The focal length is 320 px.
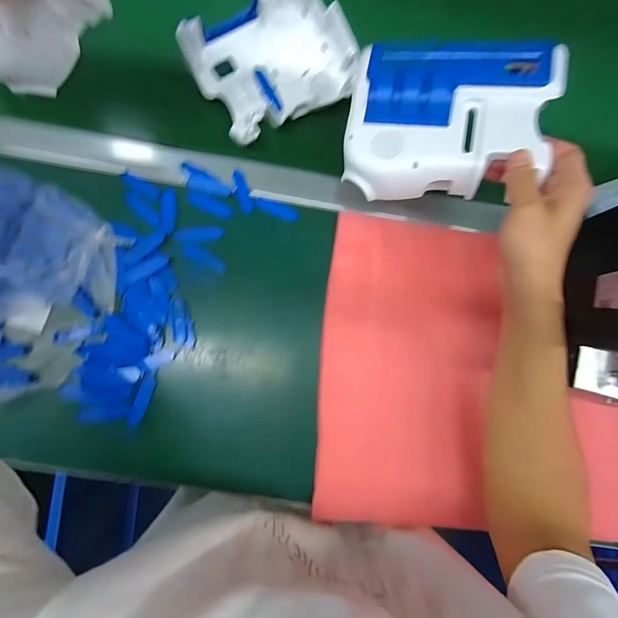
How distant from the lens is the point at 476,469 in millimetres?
345

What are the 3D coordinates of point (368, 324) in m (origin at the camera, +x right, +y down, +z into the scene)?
(0.071, 0.019, 0.385)

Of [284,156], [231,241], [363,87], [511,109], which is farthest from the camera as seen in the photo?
[284,156]

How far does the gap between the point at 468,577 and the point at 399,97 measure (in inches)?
16.61

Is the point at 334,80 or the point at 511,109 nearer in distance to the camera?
the point at 511,109

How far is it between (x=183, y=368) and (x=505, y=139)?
15.26 inches

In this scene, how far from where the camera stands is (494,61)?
274 millimetres

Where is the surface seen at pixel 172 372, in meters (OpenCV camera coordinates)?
(-0.155, 0.072, 0.368)

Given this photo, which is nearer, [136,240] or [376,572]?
[376,572]

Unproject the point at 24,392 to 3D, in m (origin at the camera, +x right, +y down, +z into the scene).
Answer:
(-0.313, 0.092, 0.357)

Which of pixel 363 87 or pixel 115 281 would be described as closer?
pixel 363 87

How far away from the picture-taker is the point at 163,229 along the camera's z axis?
1.261 feet

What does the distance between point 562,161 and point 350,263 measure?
0.211m

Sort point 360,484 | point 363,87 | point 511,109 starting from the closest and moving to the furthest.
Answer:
point 511,109 < point 363,87 < point 360,484

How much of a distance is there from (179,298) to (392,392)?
270mm

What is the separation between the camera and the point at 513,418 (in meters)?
0.297

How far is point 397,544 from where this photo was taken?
1.103ft

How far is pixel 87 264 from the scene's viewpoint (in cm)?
35.5

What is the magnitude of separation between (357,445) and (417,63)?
0.369 meters

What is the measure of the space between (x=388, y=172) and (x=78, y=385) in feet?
1.289

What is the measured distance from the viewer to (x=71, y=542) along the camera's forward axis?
50.4cm

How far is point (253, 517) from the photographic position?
290mm

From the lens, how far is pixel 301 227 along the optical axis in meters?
0.388
